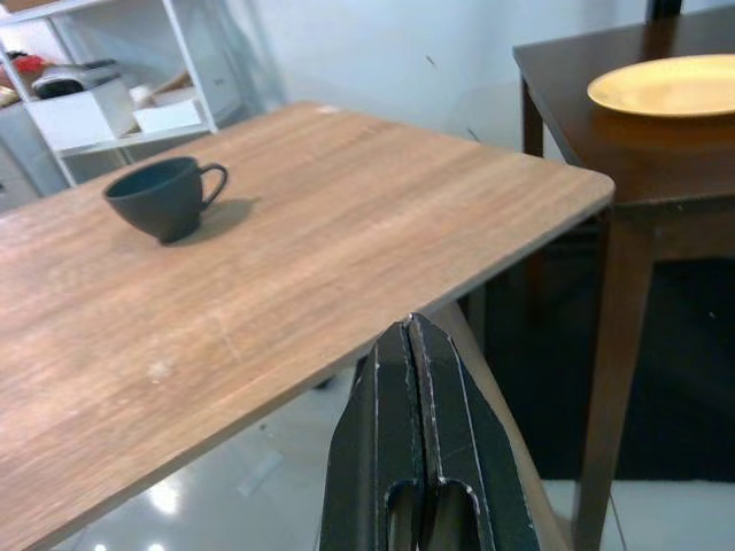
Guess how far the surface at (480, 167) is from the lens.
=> Depth: 45.9 centimeters.
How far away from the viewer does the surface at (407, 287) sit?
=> 32.8 centimeters or so.
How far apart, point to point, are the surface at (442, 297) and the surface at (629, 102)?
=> It comes to 42.3 centimeters.
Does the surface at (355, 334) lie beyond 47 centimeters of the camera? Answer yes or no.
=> No
